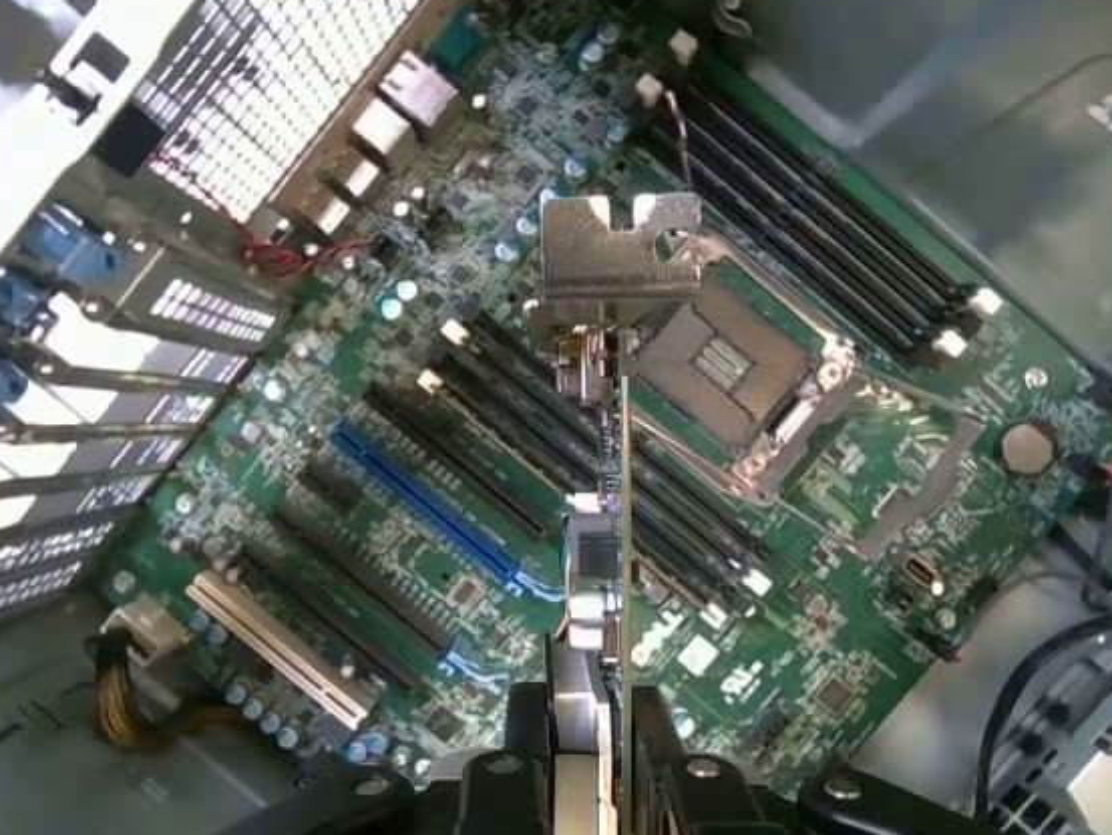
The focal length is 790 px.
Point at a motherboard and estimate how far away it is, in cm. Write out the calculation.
Position in the image: (863, 437)
Edge pixels: (328, 264), (897, 702)
Apparent size = sqrt((897 - 328)^2 + (702 - 264)^2) = 718 px
True size ≈ 28.5 cm
Depth = focal length * true size / apparent size = 790 * 28.5 / 718 = 31.4 cm
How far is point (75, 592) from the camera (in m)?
0.317
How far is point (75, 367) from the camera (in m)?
0.211
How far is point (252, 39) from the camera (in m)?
0.207
